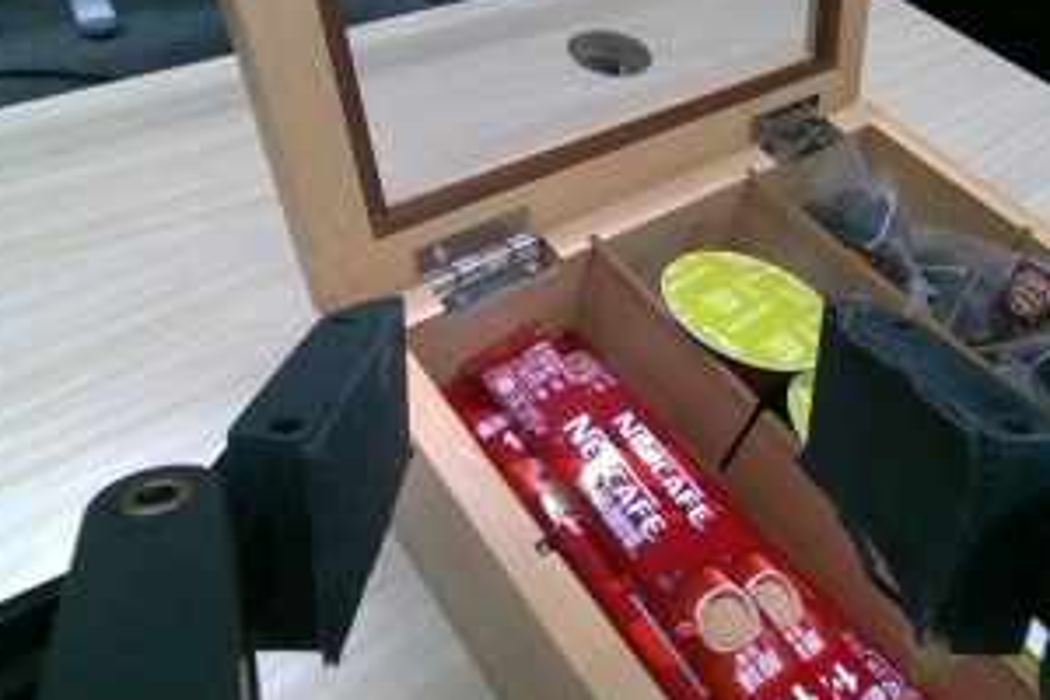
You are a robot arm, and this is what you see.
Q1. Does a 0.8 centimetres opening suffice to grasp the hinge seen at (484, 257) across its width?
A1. no

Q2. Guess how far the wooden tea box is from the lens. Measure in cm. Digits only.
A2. 22.7

